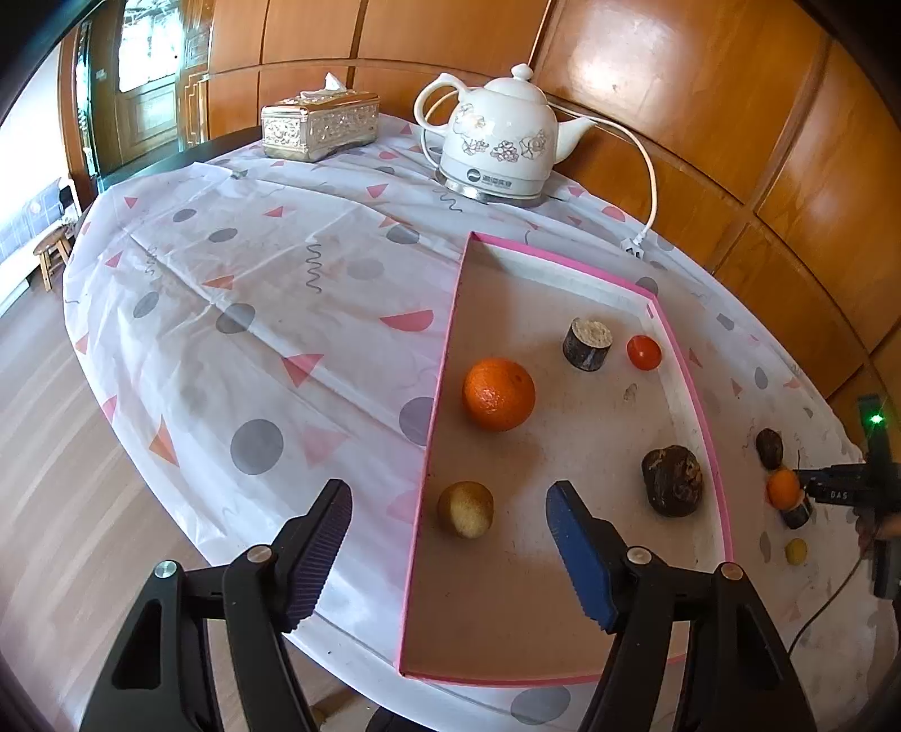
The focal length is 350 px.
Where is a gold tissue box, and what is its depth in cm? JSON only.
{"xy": [318, 126], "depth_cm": 36.4}
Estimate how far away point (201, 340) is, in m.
0.188
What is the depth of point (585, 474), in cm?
18.7
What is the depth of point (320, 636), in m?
0.131
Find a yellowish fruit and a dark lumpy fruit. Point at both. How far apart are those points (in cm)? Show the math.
Yellowish fruit: pixel (465, 509), depth ≈ 13.8 cm
Dark lumpy fruit: pixel (672, 479), depth ≈ 17.0 cm
Difference across the image ≈ 12.6 cm
Depth difference = 17.0 − 13.8 = 3.2 cm
Straight-line distance = √(difference across the image² + depth difference²) = √(12.6² + 3.2²) = 13.0 cm
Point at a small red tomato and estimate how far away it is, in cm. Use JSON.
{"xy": [644, 352], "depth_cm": 24.0}
